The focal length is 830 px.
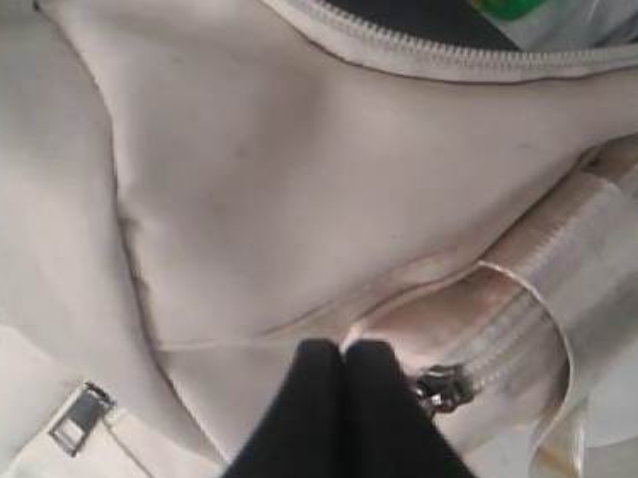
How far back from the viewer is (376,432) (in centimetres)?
9.1

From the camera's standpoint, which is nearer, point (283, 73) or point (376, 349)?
point (376, 349)

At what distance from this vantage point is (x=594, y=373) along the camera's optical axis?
0.18 metres

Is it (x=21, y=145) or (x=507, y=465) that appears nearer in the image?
(x=21, y=145)

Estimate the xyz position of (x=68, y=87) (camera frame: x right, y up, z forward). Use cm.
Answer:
(-4.9, 2.9, 16.2)

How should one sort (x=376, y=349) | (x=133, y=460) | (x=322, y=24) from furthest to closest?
(x=133, y=460) > (x=322, y=24) > (x=376, y=349)

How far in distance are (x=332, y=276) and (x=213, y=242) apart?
0.077 ft

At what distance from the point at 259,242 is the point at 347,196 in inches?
0.75

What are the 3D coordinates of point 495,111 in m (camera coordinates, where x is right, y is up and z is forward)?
(0.034, 0.024, 0.158)

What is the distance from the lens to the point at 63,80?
16.3 centimetres

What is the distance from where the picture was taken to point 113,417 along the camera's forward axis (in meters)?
0.24

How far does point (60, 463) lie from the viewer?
0.832 ft

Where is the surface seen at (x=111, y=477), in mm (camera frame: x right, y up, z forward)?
(-58, -67, 244)

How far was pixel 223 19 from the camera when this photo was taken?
0.16m

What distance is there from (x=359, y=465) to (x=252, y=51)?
0.09 m

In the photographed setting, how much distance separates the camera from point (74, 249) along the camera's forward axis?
0.16 metres

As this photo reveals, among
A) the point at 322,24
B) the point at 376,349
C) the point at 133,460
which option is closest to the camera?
the point at 376,349

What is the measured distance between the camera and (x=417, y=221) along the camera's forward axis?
0.521 feet

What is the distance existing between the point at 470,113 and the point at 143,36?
65 millimetres

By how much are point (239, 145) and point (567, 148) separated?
0.07 meters

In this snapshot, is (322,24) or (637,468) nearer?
(322,24)

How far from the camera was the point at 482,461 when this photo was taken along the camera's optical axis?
0.31 meters
